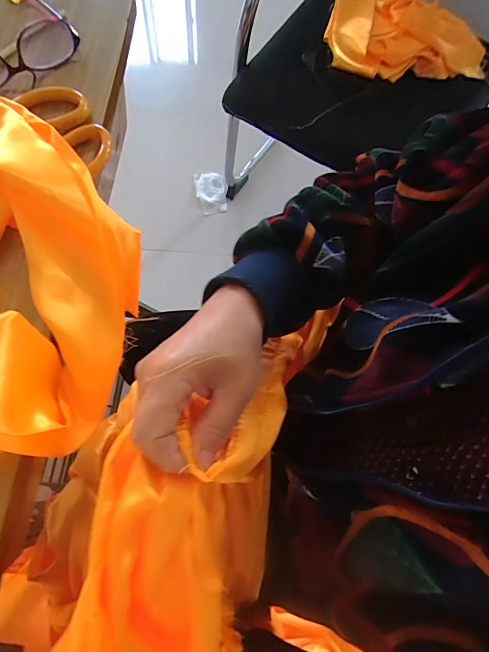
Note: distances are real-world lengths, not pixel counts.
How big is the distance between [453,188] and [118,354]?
27.8 cm

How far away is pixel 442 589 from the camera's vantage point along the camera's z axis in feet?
0.612

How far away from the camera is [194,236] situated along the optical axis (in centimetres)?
117.4

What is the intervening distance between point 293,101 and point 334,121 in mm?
91

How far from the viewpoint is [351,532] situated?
248 mm

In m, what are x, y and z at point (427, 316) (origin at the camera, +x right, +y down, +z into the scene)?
(0.104, -0.004, 0.229)

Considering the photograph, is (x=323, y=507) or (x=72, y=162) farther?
(x=323, y=507)

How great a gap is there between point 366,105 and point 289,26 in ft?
0.885

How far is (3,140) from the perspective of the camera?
0.277 metres

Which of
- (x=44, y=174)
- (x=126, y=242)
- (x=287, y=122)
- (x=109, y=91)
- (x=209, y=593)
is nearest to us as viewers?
(x=209, y=593)

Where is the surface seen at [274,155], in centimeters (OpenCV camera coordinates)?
(8.4, -50.3, 119.8)

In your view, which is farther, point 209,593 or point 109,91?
point 109,91

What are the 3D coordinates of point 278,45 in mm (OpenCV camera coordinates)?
(68, -600, 885)

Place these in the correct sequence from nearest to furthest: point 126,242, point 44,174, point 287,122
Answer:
point 44,174 < point 126,242 < point 287,122

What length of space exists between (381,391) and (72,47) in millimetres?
425

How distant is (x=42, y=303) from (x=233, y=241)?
977 mm

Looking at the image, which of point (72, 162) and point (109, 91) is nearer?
point (72, 162)

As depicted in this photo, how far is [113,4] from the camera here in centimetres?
42.4

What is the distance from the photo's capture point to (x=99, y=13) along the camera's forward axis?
418 millimetres

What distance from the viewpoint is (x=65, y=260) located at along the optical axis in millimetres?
297

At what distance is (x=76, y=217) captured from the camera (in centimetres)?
29.1

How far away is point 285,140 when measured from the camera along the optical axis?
0.823 metres

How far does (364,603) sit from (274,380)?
0.517ft
